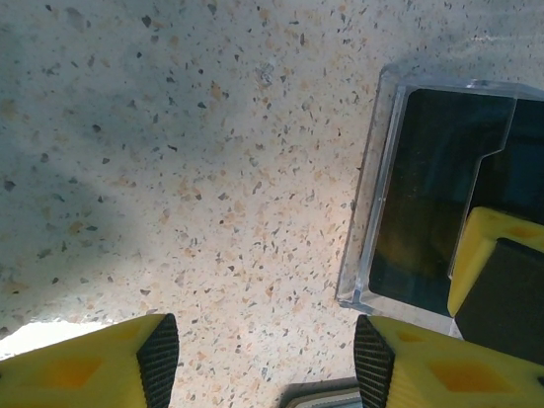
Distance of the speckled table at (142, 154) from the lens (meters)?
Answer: 0.10
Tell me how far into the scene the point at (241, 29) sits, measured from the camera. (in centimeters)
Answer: 11
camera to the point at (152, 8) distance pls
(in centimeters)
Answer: 9
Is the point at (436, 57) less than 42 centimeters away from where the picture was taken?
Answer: yes
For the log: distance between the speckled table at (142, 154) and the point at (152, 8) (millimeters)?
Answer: 38
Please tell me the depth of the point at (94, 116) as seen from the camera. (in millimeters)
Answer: 93
